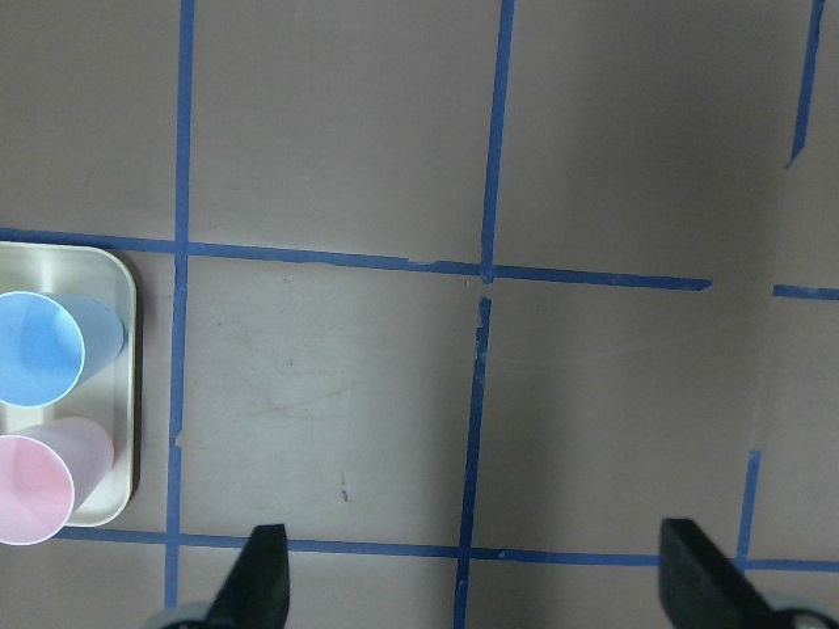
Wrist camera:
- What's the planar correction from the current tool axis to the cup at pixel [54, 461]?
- Left by 27.4 centimeters; down by 7.5 centimeters.
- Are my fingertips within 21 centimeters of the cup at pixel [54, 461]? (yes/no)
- No.
